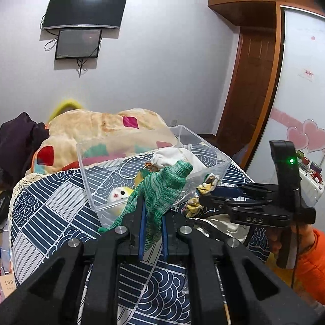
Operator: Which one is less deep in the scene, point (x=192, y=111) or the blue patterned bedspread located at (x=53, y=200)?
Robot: The blue patterned bedspread located at (x=53, y=200).
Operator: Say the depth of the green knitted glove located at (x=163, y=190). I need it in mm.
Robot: 101 mm.
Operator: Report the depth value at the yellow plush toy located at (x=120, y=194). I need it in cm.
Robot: 22 cm.
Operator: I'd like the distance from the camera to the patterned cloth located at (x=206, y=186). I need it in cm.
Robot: 23 cm.
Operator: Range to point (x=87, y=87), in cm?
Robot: 122 cm.
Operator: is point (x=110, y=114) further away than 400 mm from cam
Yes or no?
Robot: Yes.
